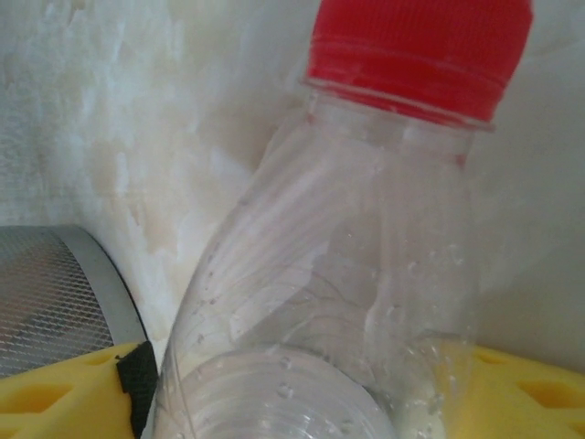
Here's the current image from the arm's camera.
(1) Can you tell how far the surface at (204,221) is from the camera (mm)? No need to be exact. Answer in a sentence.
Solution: It's about 153 mm away.
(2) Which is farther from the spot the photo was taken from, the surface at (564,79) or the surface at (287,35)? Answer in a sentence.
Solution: It's the surface at (287,35).
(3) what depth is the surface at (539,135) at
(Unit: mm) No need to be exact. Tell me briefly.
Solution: 74 mm.
